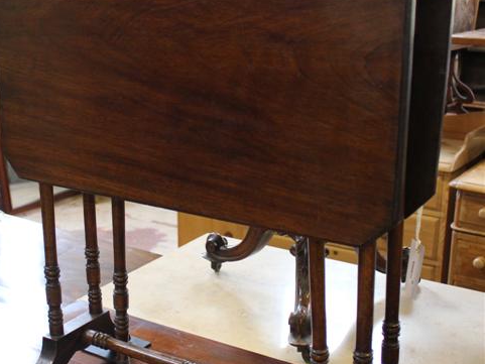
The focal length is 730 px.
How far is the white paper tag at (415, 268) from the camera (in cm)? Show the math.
Edge pixels: (416, 239), (410, 296)
Physical span: about 13.0 cm
Span in pixels = sqrt((416 - 410)^2 + (296 - 239)^2) = 57 px
Distance from the camera = focal length * physical span / span in pixels = 730 * 13.0 / 57 = 166.5 cm
